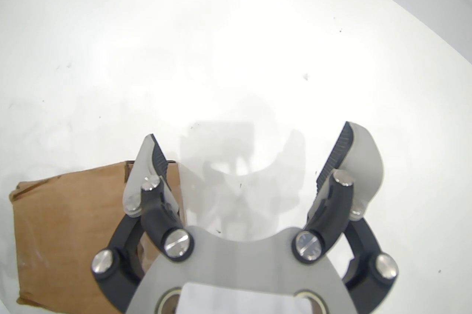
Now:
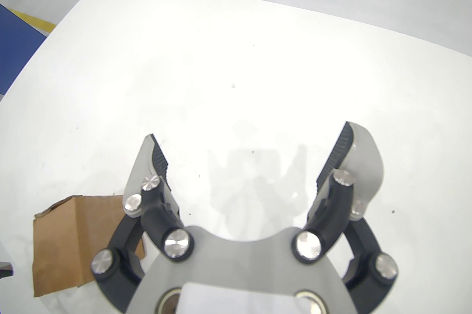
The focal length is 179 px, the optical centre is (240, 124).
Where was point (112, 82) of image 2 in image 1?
[132, 14]
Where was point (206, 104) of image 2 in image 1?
[266, 90]
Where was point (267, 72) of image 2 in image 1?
[353, 72]
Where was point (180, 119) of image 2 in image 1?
[227, 100]
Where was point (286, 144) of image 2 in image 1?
hidden
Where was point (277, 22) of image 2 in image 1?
[373, 12]
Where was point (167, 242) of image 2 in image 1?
on the gripper
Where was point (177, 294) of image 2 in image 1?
on the gripper
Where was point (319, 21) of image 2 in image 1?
[420, 32]
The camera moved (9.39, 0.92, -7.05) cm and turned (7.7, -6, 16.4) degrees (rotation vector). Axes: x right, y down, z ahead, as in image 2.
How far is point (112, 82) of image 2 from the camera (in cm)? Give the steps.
In image 1: (132, 14)
Lens distortion: too large to triangulate
Depth: about 31.7 cm
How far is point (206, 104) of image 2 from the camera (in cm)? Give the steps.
In image 1: (266, 90)
Lens distortion: small
Corrected for the turn = (266, 90) rotated by (-7.7, 6, -16.4) degrees = (277, 105)
Disparity in x = 277 - 206 = 71 px
Pixels from centre = 277 - 240 = 37 px
Depth = (focal length * move right - pixels from centre * move ahead) / disparity = (179 * 9.39 - 37 * (-7.05)) / 71 = (1680.81 - (-260.85)) / 71 = 1941.66 / 71 = 27.3 cm
